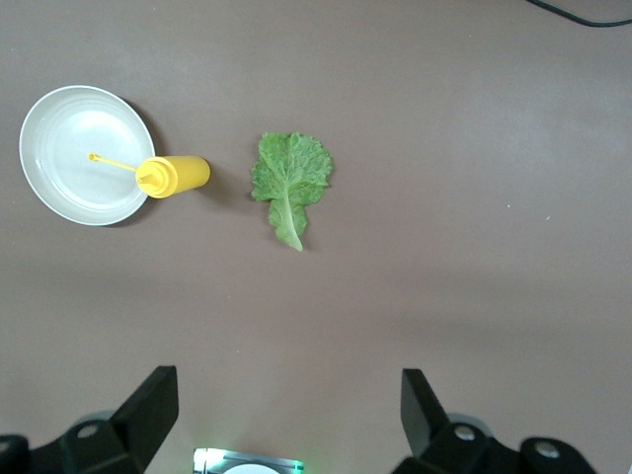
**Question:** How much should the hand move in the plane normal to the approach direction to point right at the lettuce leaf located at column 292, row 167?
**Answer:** The alignment correction needed for the lettuce leaf located at column 292, row 167 in the gripper's frame is 2.3 centimeters left and 11.7 centimeters up.

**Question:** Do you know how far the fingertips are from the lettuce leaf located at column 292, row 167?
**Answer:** The fingertips are 43.1 centimeters from the lettuce leaf located at column 292, row 167.

